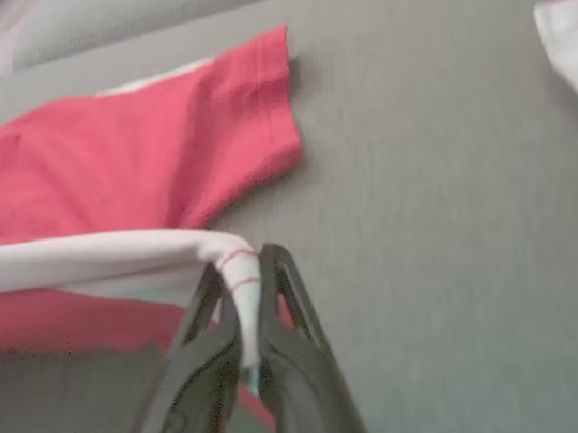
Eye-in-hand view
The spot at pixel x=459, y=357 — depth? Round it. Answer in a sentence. The distance from the camera to the spot at pixel x=459, y=357 comes out to 18 cm.
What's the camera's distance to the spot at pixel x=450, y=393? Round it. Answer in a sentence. The distance from the camera to the spot at pixel x=450, y=393 comes out to 17 cm.
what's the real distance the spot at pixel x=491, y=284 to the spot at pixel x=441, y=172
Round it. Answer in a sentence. Taking depth into account, the spot at pixel x=491, y=284 and the spot at pixel x=441, y=172 are 6 cm apart.
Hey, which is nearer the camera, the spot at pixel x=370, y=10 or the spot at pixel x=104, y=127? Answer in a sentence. Of the two, the spot at pixel x=370, y=10 and the spot at pixel x=104, y=127, the one nearest the camera is the spot at pixel x=104, y=127.
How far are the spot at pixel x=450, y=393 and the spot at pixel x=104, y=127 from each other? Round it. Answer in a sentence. Between the spot at pixel x=450, y=393 and the spot at pixel x=104, y=127, the distance is 23 cm.
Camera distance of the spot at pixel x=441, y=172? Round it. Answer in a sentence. From the viewpoint of this photo, the spot at pixel x=441, y=172 is 23 cm away.
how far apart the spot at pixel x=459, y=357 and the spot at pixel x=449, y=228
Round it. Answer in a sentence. A string stretched from the spot at pixel x=459, y=357 to the spot at pixel x=449, y=228 would measure 5 cm.
